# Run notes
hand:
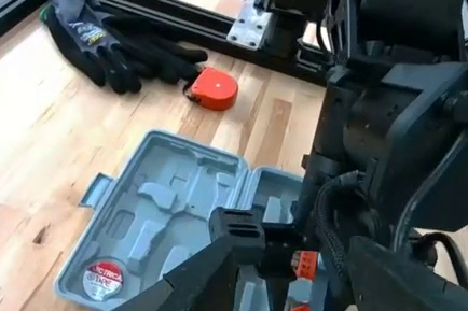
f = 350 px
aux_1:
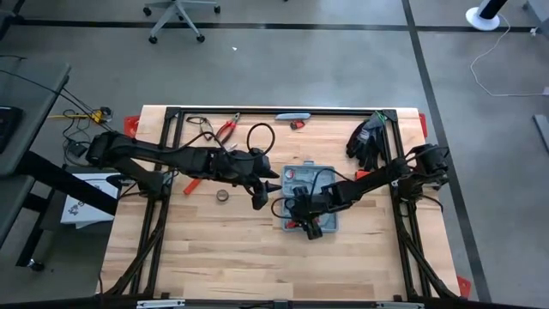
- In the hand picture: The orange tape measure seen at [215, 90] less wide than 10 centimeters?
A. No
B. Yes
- B
